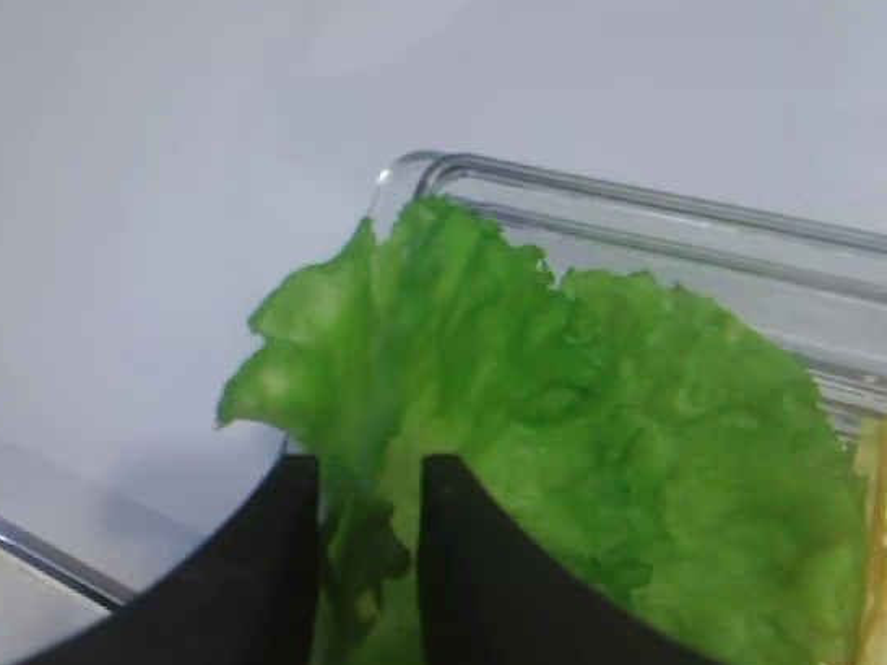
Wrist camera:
<question>Can you tell me the distance from the gripper's fingers to the lettuce leaf, in centimetres? Tell me briefly.</question>
<answer>Approximately 8.1 cm.</answer>
